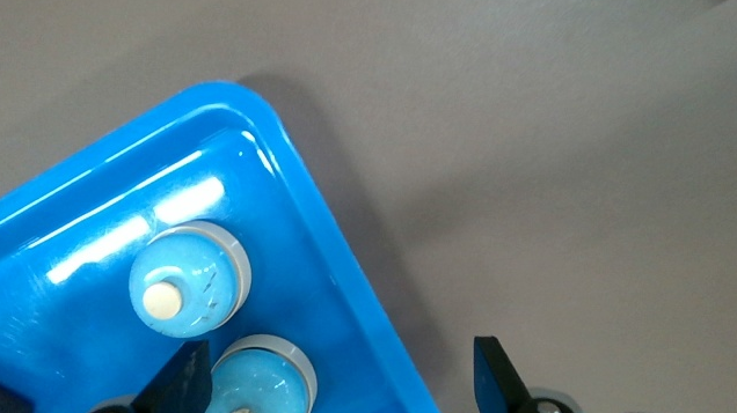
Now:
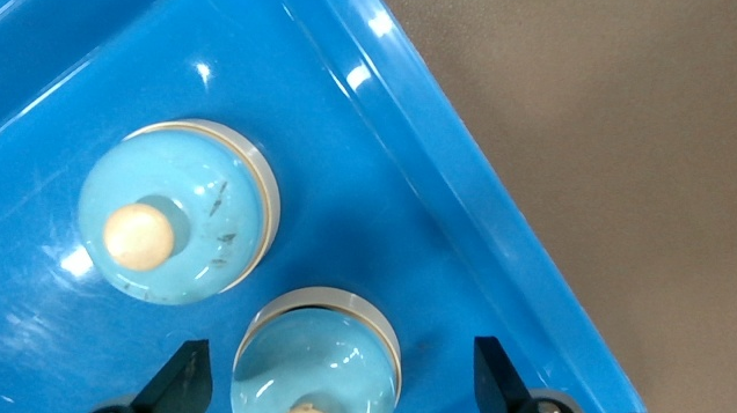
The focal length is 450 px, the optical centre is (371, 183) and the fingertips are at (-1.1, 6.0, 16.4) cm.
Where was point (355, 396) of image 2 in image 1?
[276, 409]
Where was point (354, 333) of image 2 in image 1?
[283, 370]
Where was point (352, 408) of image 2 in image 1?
out of view
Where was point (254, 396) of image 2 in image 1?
[216, 399]
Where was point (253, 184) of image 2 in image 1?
[232, 272]
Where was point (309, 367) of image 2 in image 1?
[251, 387]
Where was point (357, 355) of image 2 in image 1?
[283, 384]
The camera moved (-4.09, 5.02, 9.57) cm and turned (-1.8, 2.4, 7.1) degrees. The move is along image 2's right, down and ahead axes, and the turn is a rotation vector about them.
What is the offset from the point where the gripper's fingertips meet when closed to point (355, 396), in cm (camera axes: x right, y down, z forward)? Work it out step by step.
In image 1: (276, 409)
Lens distortion: small
With the camera's turn undone = (276, 409) rotated by (1.8, -2.4, -7.1) degrees = (286, 404)
Parallax in x = 286 - 355 = -69 px
Pixels from centre = 286 - 371 = -85 px
Depth = (focal length * move right - pixels from centre * move ahead) / parallax = (450 * (-4.09) - (-85) * 9.57) / (-69) = (-1840.5 - (-813.45)) / (-69) = -1027.05 / (-69) = 14.9 cm
Right of the camera = (x - centre x) * depth / focal length = (355 - 371) * 14.9 / 450 = -0.5 cm
Down from the camera = (y - centre y) * depth / focal length = (396 - 183) * 14.9 / 450 = 7.1 cm
Offset = (right, down, depth) - fingertips = (-0.5, 7.1, 14.9) - (-1.1, 6.0, 16.4) = (0.6, 1.1, -1.5) cm
Between the fingers? yes
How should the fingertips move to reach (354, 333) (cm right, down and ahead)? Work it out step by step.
In image 1: (283, 370)
Lens distortion: small
With the camera's turn undone = (283, 370) rotated by (1.8, -2.4, -7.1) degrees = (287, 366)
Parallax in x = 287 - 354 = -67 px
Pixels from centre = 287 - 371 = -84 px
Depth = (focal length * move right - pixels from centre * move ahead) / parallax = (450 * (-4.09) - (-84) * 9.57) / (-67) = (-1840.5 - (-803.88)) / (-67) = -1036.62 / (-67) = 15.5 cm
Right of the camera = (x - centre x) * depth / focal length = (354 - 371) * 15.5 / 450 = -0.6 cm
Down from the camera = (y - centre y) * depth / focal length = (333 - 183) * 15.5 / 450 = 5.2 cm
Offset = (right, down, depth) - fingertips = (-0.6, 5.2, 15.5) - (-1.1, 6.0, 16.4) = (0.5, -0.8, -0.9) cm
Between the fingers? yes
